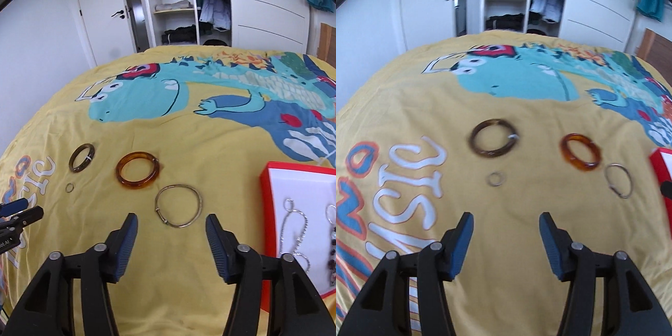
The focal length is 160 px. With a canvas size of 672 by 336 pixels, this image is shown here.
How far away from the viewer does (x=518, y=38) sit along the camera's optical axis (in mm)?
637

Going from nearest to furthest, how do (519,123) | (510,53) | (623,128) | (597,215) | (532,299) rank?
(532,299)
(597,215)
(519,123)
(623,128)
(510,53)

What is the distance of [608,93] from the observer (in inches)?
14.74

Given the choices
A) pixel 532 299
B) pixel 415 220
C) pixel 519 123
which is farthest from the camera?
pixel 519 123

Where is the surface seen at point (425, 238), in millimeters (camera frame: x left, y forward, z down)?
(92, 155, 81)

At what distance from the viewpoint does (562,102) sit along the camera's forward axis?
0.977 feet

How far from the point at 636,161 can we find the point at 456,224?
347 mm

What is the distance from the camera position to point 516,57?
1.524 feet

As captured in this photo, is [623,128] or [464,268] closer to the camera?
[464,268]

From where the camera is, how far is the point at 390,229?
15.3 cm

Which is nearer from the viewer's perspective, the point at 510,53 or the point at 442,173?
the point at 442,173

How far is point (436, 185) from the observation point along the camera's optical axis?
0.198m

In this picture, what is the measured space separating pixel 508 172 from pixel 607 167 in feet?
0.577

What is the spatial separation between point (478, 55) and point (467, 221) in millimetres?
580

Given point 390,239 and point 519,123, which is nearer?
point 390,239

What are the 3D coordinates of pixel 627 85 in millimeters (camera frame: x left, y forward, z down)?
(-537, 463, -372)

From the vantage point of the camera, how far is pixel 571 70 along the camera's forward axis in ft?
1.424

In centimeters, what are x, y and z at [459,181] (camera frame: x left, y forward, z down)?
(6.1, 20.9, 1.8)

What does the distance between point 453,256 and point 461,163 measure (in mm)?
169

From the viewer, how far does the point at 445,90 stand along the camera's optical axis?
1.046 feet

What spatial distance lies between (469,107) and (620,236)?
34.2cm

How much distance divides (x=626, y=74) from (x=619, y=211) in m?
0.893

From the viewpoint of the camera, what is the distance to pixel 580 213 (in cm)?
19.1
